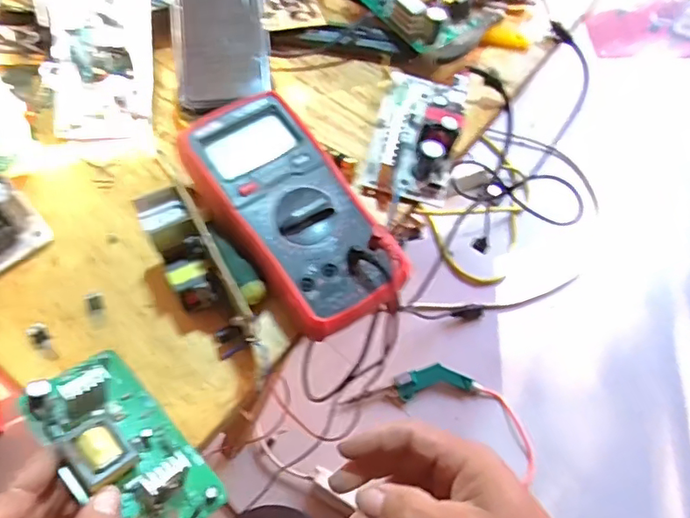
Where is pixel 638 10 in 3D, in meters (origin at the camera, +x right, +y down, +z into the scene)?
(0.706, -0.596, 1.335)

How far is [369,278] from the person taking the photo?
0.374 m

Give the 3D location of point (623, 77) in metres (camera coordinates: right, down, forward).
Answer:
(0.647, -0.422, 1.289)

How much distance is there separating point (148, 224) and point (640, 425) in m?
0.847

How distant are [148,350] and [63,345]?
58 mm

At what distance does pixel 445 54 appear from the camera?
0.484 meters

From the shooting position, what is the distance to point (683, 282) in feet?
3.431

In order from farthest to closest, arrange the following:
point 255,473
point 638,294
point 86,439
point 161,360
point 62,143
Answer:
point 638,294 > point 255,473 > point 62,143 > point 161,360 > point 86,439

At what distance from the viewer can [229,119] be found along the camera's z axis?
1.326 ft

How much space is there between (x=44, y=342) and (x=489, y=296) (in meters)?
0.790

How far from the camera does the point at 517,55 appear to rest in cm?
51.2

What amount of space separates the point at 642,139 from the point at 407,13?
1008mm

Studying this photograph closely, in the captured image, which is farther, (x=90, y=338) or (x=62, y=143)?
(x=62, y=143)

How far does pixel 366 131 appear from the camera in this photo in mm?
476

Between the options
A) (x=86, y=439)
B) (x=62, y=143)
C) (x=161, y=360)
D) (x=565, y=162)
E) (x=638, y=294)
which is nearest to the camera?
(x=86, y=439)

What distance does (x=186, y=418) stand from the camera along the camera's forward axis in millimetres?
355

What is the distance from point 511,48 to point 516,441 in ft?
2.047

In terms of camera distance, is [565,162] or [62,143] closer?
[62,143]

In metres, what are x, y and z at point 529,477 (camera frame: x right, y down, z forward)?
(0.293, 0.347, 0.882)

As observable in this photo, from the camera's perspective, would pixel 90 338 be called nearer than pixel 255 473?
Yes

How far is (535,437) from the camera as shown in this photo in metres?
0.935

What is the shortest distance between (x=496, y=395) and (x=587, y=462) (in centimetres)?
17.5

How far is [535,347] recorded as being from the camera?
36.90 inches
